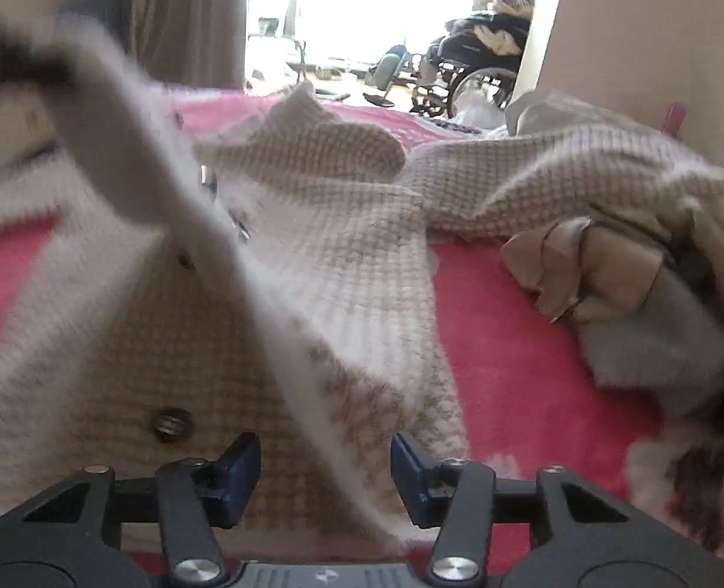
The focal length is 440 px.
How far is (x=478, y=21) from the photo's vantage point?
173.2 centimetres

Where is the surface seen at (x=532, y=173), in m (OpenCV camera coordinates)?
(0.199, -0.144, 0.472)

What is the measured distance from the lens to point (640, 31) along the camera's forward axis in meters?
1.20

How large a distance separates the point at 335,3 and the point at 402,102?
3.369 ft

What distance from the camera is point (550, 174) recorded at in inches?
17.66

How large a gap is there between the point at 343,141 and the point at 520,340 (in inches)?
13.26

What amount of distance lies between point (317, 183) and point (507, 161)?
0.24m

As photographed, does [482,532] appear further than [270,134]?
No

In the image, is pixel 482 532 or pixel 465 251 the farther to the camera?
pixel 465 251

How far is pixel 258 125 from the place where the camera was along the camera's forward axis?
57.6cm

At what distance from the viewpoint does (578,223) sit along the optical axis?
0.40 metres

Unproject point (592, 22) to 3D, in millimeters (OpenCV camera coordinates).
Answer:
(886, -1050, 1264)

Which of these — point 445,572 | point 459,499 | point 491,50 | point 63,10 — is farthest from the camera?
point 491,50

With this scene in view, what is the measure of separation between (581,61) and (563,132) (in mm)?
1252

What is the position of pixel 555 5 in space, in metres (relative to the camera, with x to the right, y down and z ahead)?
(0.746, -1.116, 1.288)

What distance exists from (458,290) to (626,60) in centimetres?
156.2

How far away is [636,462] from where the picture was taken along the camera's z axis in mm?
304

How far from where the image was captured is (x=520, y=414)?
32.5 cm

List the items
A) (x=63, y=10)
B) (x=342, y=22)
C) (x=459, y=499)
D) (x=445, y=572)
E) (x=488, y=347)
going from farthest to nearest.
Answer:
1. (x=342, y=22)
2. (x=63, y=10)
3. (x=488, y=347)
4. (x=459, y=499)
5. (x=445, y=572)

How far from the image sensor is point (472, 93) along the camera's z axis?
1852mm

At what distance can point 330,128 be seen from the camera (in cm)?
55.4

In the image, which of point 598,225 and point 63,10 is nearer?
point 598,225

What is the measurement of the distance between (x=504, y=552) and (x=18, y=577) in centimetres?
23.1
